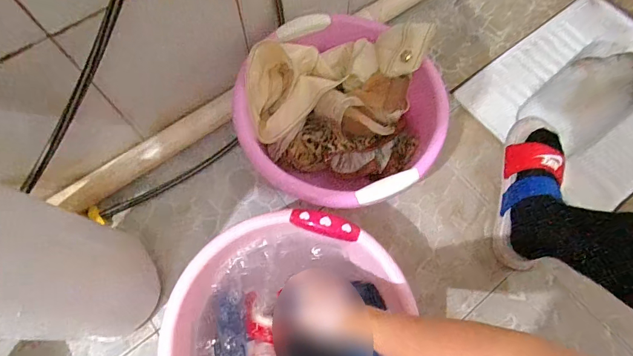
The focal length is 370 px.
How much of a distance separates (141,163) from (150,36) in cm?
22.2

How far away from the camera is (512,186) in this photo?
2.135 ft

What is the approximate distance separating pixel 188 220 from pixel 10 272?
0.28m

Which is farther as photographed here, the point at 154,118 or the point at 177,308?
the point at 154,118

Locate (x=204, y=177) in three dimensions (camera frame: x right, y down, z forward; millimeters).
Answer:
(-216, -1, 715)

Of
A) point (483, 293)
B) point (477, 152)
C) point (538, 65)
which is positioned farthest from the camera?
point (538, 65)

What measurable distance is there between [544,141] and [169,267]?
685 mm

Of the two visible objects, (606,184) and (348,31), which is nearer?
(348,31)

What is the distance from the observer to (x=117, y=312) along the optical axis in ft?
1.84

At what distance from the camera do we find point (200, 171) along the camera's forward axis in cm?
72.2

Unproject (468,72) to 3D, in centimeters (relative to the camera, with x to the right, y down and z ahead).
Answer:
(33.0, -22.7, 80.5)

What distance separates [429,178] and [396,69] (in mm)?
229

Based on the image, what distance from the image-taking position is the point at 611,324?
593mm

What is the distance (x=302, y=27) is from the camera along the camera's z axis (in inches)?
25.56

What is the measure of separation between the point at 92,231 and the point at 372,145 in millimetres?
460

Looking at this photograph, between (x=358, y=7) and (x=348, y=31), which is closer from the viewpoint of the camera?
(x=348, y=31)

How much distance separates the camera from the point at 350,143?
2.097 ft

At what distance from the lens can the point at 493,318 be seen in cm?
62.0

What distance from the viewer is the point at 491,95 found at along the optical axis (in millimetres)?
791

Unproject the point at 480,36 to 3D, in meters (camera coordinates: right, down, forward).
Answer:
(0.371, -0.319, 0.838)

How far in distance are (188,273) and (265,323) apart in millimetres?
127

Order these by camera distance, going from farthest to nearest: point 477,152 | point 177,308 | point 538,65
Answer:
point 538,65 → point 477,152 → point 177,308

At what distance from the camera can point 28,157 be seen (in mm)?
555
